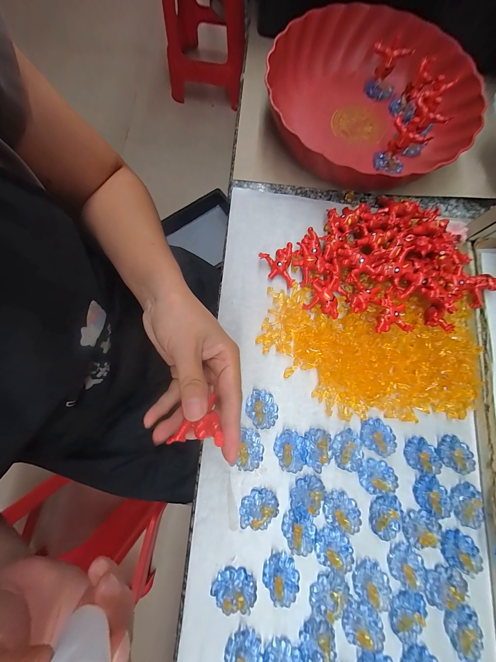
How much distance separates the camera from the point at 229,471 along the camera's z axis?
223 mm

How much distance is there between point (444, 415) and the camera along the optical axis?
0.237m

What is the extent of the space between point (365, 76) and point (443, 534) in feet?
1.764

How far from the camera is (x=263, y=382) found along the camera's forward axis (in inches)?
9.51

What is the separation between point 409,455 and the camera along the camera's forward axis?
0.228 metres

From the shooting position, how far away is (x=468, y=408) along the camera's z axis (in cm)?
23.5

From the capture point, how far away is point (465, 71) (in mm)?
258

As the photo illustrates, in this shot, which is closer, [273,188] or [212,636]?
[212,636]

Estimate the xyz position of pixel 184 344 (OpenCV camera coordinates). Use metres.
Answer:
(-0.046, 0.010, 0.166)

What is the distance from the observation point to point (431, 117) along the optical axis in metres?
0.257

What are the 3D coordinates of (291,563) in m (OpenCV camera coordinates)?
(0.039, 0.209, 0.209)

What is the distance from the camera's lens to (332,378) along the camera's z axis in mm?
238

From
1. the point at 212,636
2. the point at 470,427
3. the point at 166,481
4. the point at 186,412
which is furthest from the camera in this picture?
the point at 166,481

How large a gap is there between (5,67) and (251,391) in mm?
292

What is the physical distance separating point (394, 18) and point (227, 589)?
0.620m

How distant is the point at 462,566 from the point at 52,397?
0.393m

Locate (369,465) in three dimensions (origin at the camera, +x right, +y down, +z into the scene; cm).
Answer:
(11.9, 13.2, 22.7)

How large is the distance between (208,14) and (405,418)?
1808mm

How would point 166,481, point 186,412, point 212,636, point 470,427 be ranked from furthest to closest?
point 166,481
point 470,427
point 212,636
point 186,412

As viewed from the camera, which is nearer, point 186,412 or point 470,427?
point 186,412

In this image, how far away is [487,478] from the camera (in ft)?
0.721

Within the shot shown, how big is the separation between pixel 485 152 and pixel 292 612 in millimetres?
552

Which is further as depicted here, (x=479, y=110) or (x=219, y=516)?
(x=479, y=110)
